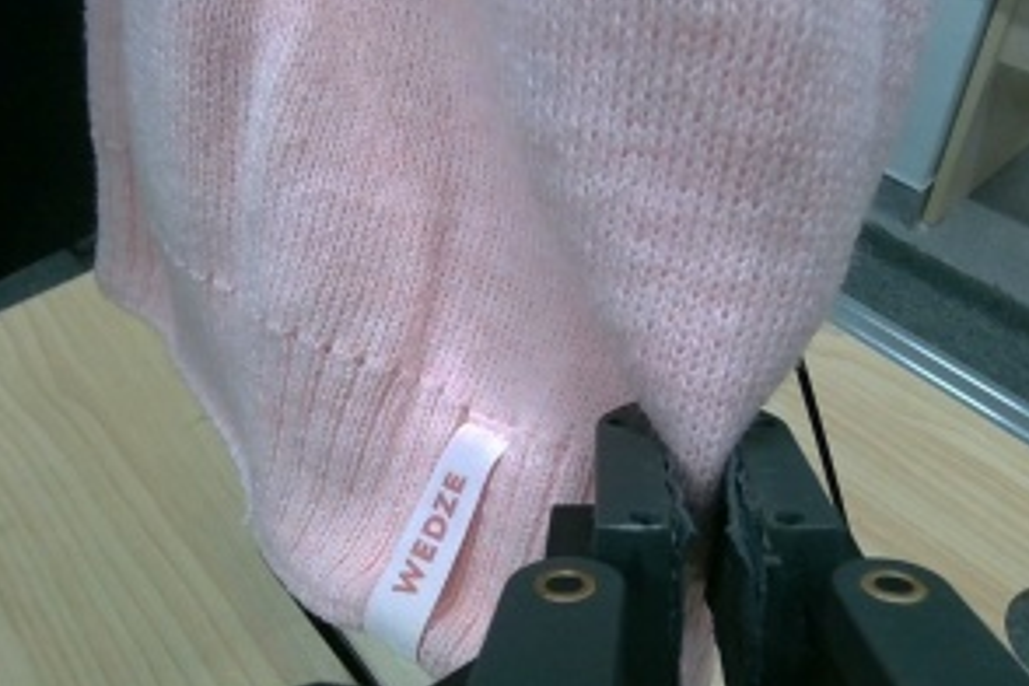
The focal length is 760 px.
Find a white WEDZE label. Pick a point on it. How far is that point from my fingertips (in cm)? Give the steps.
Where the fingertips would meet: at (681, 474), depth ≈ 11.2 cm
White WEDZE label: at (414, 579), depth ≈ 13.9 cm
Forward = object depth - fingertip depth = 13.9 - 11.2 = 2.7 cm
Right of the fingertips ≈ -4.7 cm
Down from the fingertips ≈ 2.1 cm
Straight-line distance = √(forward² + right² + down²) = √(2.7² + (-4.7)² + 2.1²) = 5.8 cm
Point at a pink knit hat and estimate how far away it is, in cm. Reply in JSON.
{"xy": [481, 215], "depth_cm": 11.4}
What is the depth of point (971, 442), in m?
0.393
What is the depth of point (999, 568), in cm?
34.8
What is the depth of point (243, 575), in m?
0.350
